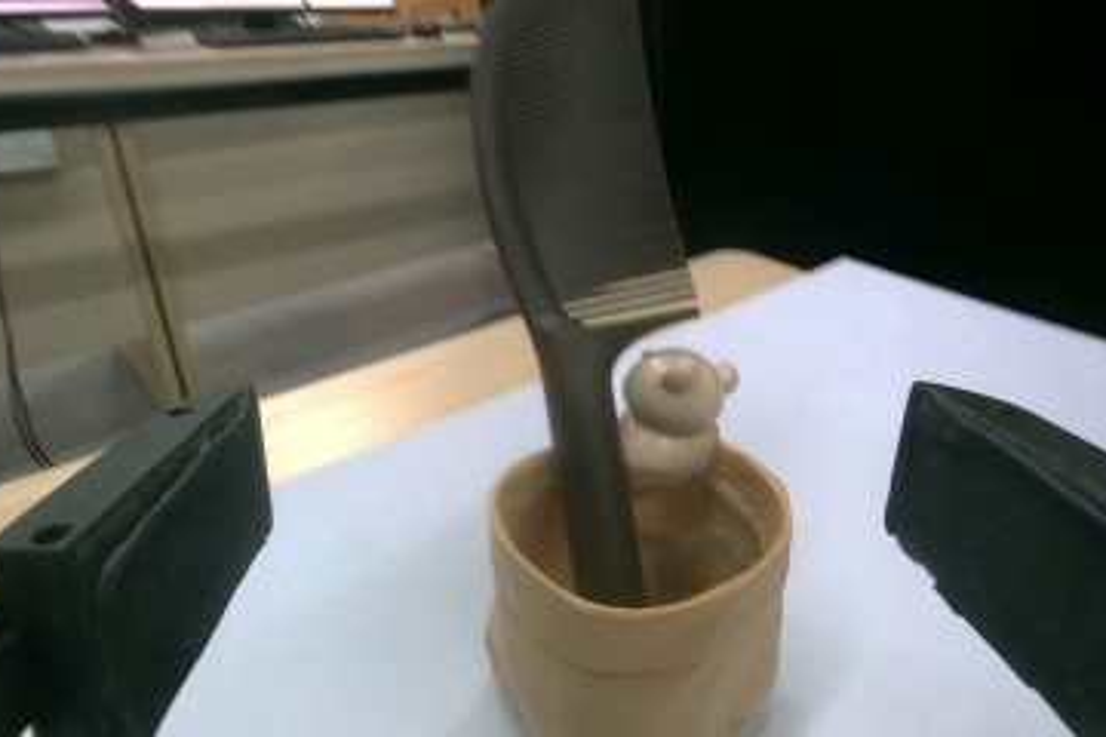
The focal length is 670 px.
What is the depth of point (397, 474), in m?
0.290
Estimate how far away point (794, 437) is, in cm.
31.7
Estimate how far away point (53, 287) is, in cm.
112.0
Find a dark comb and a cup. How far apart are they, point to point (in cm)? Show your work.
Dark comb: at (579, 231), depth ≈ 17.2 cm
Cup: at (640, 649), depth ≈ 14.0 cm
Difference in the image plane ≈ 9.5 cm
Depth difference = 17.2 - 14.0 = 3.2 cm
Straight-line distance = sqrt(difference in the image plane^2 + depth difference^2) = sqrt(9.5^2 + 3.2^2) = 10.0 cm
